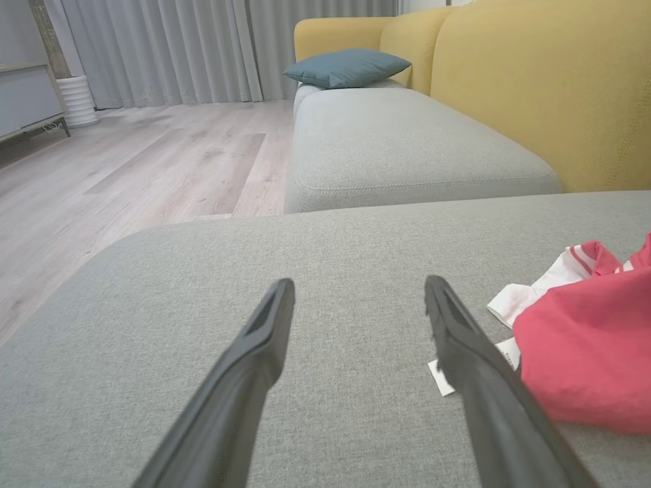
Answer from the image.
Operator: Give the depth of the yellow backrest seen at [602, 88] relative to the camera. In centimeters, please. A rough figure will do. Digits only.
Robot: 57
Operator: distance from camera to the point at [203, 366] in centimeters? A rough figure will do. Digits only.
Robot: 24
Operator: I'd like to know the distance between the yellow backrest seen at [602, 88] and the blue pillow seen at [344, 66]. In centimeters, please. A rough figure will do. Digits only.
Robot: 124
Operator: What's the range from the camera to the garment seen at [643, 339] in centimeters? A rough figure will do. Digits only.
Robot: 18
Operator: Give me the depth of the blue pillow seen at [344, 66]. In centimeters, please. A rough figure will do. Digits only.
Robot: 160
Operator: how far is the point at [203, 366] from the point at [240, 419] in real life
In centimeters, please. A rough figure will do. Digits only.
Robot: 20
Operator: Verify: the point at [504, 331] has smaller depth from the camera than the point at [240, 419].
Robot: No.
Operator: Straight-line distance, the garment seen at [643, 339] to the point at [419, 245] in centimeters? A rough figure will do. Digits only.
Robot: 20
